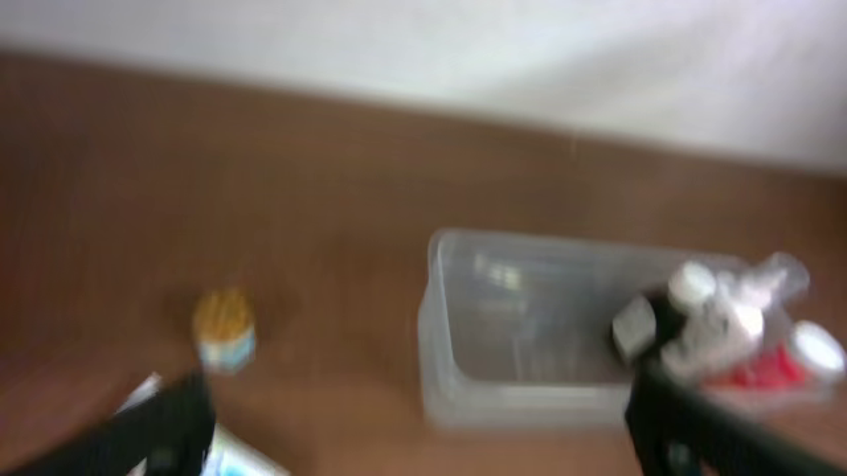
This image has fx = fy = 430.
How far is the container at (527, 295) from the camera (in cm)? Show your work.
Physical span ≈ 16.0 cm
Edge pixels: (569, 426), (587, 242)
Span in the image = √((587 - 569)² + (426 - 242)²) = 185 px
Distance = focal length × physical span / span in the image = 430 × 16.0 / 185 = 37.2 cm
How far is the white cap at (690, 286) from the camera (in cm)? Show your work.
Physical span ≈ 3.9 cm
Edge pixels: (676, 301), (709, 268)
Span in the image = √((709 - 676)² + (301 - 268)²) = 47 px
Distance = focal length × physical span / span in the image = 430 × 3.9 / 47 = 35.7 cm
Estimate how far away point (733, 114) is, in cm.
71.5
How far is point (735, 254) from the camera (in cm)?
58.1
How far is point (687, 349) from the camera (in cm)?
40.3
